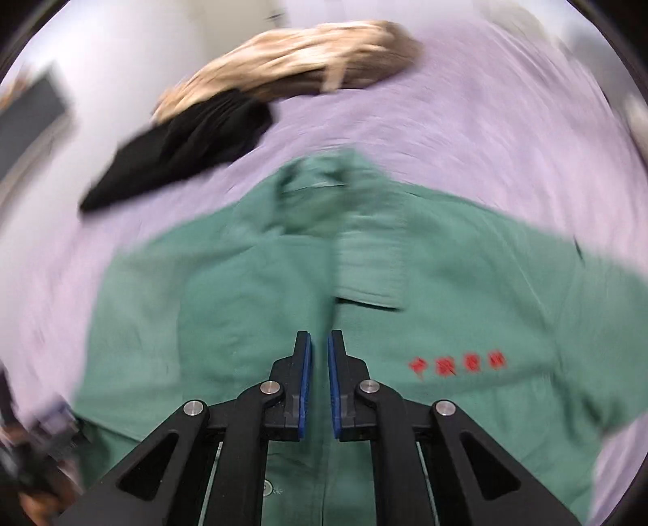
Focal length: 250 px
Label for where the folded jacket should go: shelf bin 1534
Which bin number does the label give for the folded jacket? The label gives bin 1534 for the folded jacket.
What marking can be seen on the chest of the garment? There is a short row of red characters on the chest.
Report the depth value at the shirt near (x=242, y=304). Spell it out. One hundred sixty-three millimetres.
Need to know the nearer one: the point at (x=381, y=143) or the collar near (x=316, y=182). The collar near (x=316, y=182).
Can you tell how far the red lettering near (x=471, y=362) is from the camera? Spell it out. One hundred twenty-one millimetres.
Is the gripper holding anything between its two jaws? No, nothing is gripped.
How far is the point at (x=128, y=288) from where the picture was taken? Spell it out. One hundred ninety-two millimetres.
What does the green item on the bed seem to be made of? Woven fabric.
